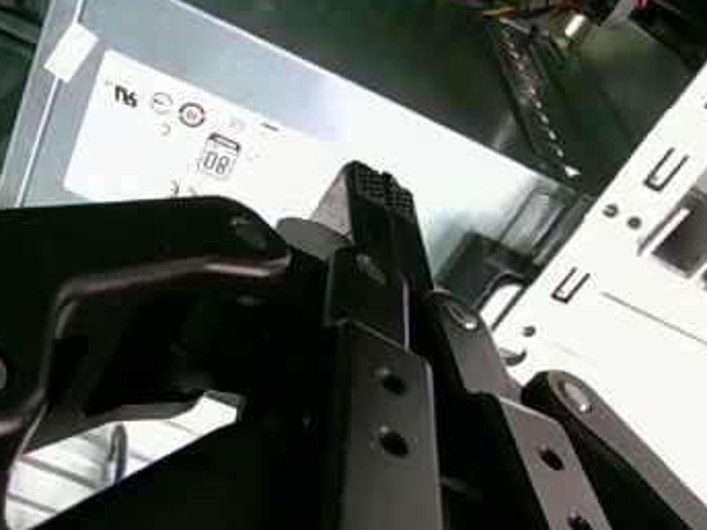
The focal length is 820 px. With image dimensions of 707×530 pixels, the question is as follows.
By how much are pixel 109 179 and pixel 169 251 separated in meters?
0.122

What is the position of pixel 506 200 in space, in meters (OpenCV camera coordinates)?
(0.040, -0.017, 0.215)

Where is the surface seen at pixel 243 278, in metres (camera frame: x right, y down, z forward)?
(-0.015, 0.002, 0.108)

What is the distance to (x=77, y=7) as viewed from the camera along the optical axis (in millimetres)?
189

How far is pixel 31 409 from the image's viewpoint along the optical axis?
0.071 metres

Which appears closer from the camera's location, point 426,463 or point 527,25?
point 426,463

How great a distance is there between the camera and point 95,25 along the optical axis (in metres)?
0.192

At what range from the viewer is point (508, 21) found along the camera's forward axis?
1.100ft

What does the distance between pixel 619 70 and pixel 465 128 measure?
0.236ft

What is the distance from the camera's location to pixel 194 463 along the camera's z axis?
81 mm

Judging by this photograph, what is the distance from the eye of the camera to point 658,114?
0.191 m

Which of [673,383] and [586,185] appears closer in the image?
[586,185]

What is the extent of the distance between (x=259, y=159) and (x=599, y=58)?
12.9cm

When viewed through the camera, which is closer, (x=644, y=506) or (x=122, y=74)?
(x=644, y=506)

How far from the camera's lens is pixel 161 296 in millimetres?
100

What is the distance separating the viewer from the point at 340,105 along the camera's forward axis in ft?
0.664

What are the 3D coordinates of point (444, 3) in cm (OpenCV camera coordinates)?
(3.5, -10.0, 31.1)

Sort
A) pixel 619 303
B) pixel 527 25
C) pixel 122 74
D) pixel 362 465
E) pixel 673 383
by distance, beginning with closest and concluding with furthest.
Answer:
pixel 362 465, pixel 122 74, pixel 527 25, pixel 619 303, pixel 673 383

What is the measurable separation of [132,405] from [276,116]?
118 mm

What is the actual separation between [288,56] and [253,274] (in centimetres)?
10.1

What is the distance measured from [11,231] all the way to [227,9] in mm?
123

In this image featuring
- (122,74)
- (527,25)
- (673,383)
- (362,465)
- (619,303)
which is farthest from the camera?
(673,383)

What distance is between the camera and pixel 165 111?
0.668 feet
